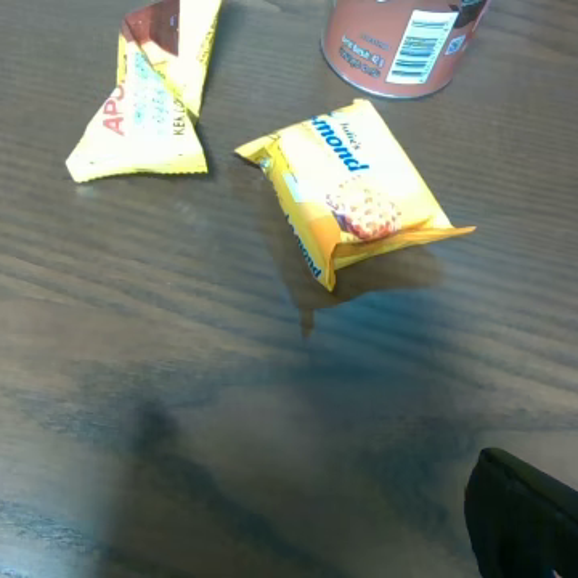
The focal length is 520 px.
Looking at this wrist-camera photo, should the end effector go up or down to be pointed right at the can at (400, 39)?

up

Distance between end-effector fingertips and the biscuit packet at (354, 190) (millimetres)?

126 mm

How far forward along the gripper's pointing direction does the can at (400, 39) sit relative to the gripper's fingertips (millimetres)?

168 mm

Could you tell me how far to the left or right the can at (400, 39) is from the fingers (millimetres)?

72 mm to the right

